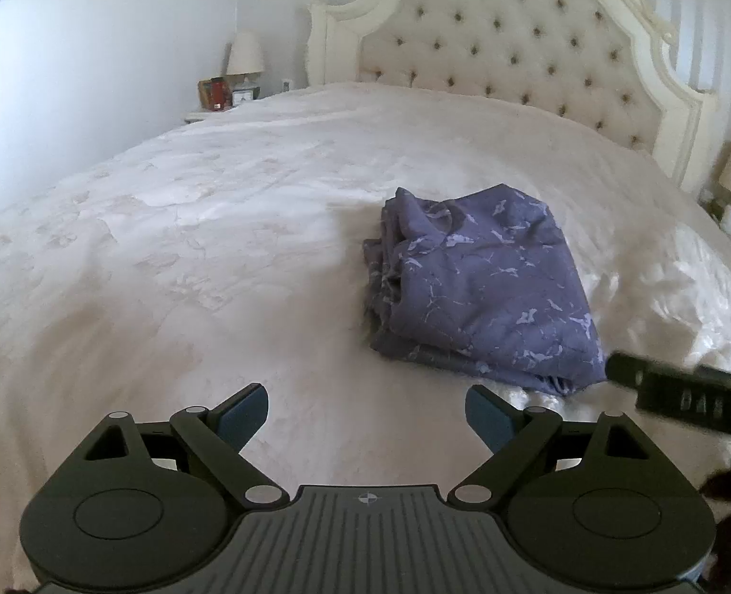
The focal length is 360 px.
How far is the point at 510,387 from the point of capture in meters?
0.257

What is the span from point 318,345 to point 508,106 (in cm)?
116.7

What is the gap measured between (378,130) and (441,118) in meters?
0.235

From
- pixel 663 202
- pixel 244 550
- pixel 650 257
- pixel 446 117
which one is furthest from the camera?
pixel 446 117

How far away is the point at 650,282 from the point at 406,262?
0.317 meters

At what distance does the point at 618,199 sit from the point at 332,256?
2.121 ft

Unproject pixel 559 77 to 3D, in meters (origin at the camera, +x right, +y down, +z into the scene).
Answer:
(0.694, -0.803, 0.959)

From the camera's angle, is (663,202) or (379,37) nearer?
(663,202)

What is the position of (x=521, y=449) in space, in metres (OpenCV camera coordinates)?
(0.037, 0.036, 0.073)

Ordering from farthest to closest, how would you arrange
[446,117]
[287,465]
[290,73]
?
[290,73] > [446,117] > [287,465]

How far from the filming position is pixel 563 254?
12.54 inches

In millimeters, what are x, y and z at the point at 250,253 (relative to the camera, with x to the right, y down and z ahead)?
(-134, -51, 396)

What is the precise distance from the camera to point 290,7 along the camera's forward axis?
130.2 cm

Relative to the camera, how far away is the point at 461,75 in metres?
1.122

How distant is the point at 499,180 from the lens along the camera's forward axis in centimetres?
63.3

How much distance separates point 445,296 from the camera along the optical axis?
25.1 centimetres

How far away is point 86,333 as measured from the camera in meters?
0.282

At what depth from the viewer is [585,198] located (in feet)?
1.953

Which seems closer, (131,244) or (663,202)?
(131,244)

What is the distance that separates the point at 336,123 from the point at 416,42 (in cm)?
66.7

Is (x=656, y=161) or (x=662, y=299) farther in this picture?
(x=656, y=161)

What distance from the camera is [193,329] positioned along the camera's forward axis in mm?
300

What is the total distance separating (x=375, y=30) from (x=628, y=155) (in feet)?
3.545
